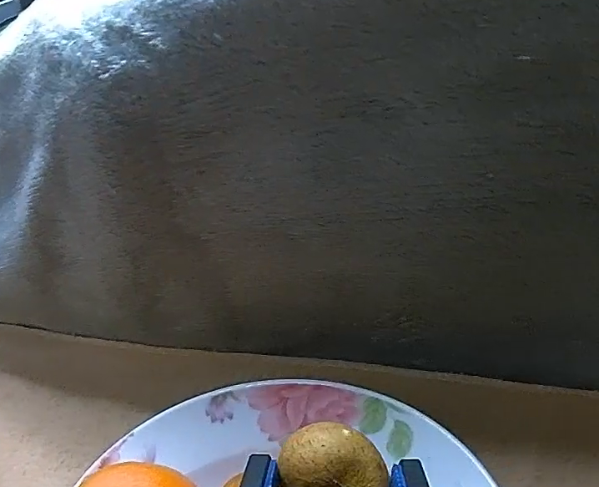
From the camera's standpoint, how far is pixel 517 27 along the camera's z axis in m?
0.122

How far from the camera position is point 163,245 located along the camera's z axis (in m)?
0.206

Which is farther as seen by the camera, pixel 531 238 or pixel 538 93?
pixel 531 238

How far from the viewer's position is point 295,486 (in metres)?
0.111

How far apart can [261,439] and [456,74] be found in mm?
151

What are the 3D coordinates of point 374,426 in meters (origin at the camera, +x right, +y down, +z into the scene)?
(0.028, 0.067, 0.180)

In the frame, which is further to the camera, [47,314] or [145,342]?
[47,314]

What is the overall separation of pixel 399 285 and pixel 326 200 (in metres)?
0.042

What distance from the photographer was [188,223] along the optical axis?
7.71 inches

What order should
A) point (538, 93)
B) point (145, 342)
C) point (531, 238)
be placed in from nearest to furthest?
point (538, 93)
point (531, 238)
point (145, 342)

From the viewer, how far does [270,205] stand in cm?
18.2

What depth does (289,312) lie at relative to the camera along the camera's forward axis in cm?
21.0

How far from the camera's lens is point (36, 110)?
196 mm

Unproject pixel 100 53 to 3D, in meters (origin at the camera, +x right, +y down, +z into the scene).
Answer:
(-0.072, -0.072, 0.171)

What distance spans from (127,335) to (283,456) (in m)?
0.161

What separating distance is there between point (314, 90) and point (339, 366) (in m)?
0.118

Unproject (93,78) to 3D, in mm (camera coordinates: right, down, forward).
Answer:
(-75, -64, 174)

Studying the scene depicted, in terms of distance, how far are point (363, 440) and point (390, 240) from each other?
7.7 centimetres

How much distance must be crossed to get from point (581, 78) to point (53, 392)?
299mm

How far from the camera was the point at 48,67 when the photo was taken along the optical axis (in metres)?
0.184

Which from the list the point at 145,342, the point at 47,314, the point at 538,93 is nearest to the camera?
the point at 538,93

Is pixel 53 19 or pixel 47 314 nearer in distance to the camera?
pixel 53 19

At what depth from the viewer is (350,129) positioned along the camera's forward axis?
0.515ft
